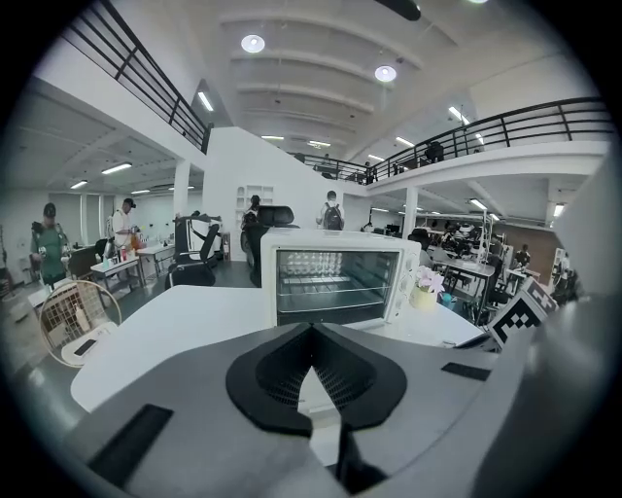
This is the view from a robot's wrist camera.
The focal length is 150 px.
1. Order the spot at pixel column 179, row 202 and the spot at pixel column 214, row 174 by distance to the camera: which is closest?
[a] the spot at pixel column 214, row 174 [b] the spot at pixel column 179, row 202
b
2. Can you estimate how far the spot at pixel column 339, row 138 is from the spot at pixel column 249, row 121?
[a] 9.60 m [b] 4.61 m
b
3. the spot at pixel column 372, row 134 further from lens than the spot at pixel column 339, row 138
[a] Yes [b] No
b
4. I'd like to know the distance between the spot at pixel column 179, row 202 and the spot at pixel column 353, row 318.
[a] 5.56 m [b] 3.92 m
b
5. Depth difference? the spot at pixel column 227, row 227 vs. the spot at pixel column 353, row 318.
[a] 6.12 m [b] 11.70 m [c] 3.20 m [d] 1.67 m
c
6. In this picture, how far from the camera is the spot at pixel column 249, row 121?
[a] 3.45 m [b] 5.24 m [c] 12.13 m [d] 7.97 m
b
